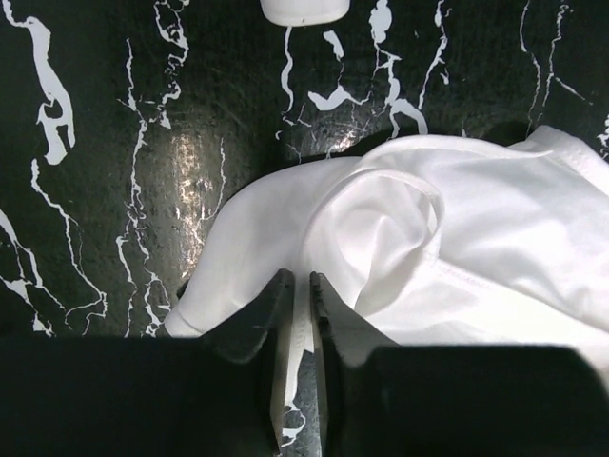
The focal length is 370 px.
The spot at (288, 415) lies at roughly 20cm from the camera.
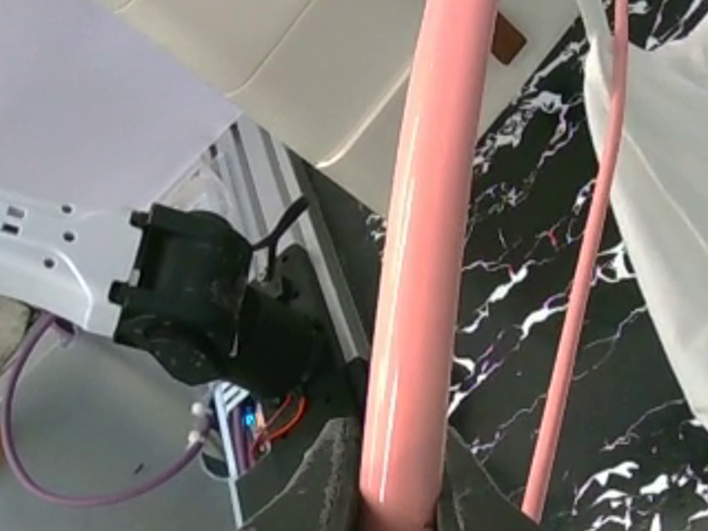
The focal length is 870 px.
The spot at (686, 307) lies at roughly 36cm from the camera.
